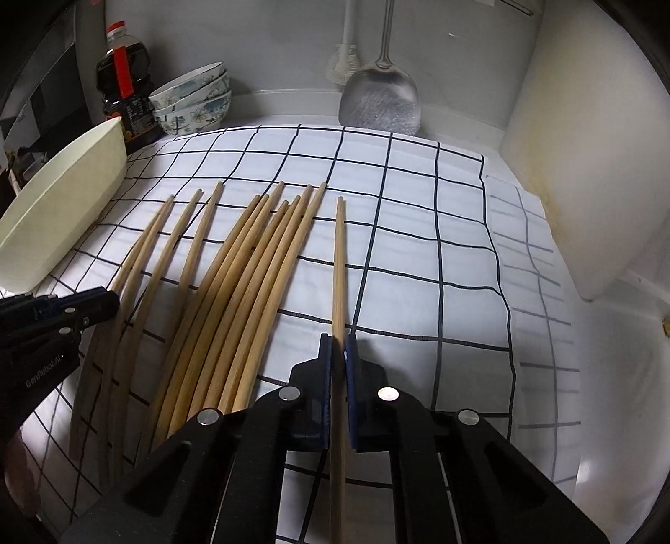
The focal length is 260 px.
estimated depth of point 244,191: 202 mm
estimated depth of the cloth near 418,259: 161 mm
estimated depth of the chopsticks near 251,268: 151 mm
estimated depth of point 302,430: 61 mm
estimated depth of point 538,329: 135 mm
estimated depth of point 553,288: 158 mm
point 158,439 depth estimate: 88 mm
